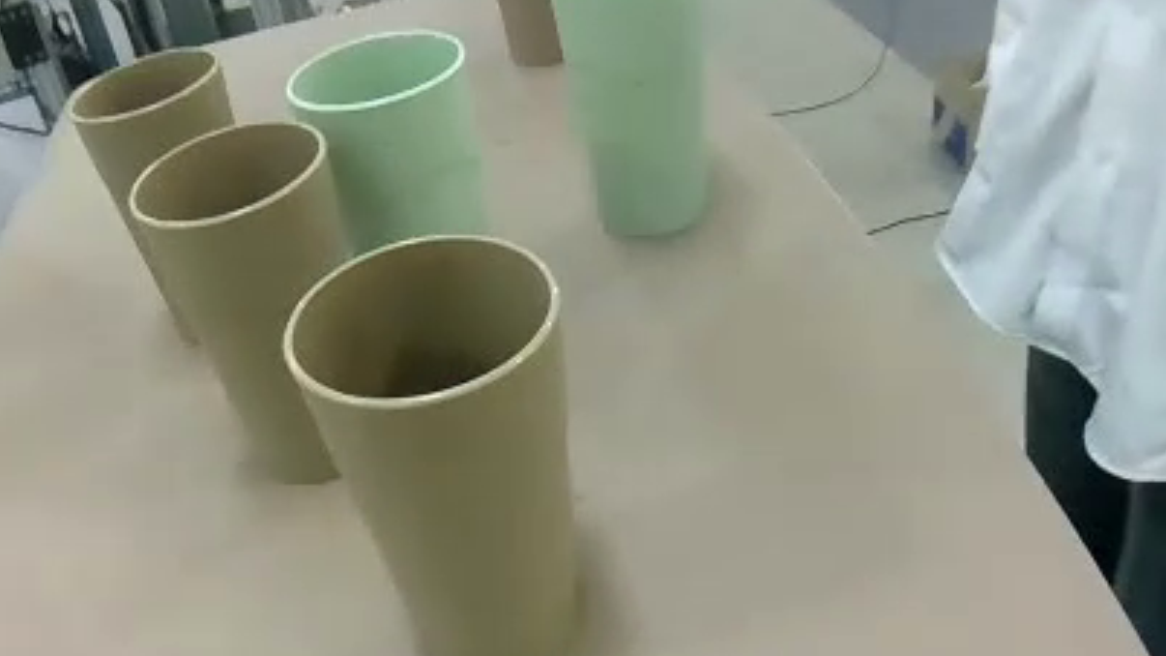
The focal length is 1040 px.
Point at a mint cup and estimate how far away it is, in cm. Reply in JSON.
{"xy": [627, 7], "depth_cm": 51.0}
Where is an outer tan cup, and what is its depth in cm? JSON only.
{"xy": [184, 100], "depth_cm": 51.4}
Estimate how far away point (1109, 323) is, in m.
0.541
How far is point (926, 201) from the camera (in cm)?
218.3
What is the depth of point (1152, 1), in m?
0.431
